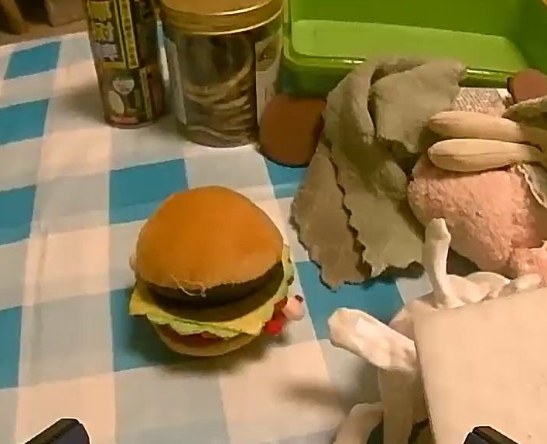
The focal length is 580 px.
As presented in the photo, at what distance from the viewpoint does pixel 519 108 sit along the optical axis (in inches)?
11.89

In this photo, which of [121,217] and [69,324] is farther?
[121,217]

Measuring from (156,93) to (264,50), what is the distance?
10.0 cm

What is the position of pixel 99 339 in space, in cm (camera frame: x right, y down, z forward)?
(-9.5, 6.2, 30.1)

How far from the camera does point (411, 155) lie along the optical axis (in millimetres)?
342

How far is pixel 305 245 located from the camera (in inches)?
13.60

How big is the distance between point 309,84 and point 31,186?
0.209m

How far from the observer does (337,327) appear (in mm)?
233

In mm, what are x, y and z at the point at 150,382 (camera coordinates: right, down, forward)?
(-63, 81, 282)

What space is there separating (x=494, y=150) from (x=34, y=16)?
1.226m

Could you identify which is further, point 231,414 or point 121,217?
point 121,217

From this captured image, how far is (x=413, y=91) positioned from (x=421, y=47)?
0.214m

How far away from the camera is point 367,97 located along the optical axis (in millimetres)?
347

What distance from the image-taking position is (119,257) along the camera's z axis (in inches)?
13.46

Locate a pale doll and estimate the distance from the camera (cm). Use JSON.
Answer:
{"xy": [396, 421], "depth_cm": 23.0}

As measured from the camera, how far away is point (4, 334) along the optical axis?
0.303 metres

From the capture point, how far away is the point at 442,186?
310 mm

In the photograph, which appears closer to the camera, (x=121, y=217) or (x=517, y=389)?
(x=517, y=389)
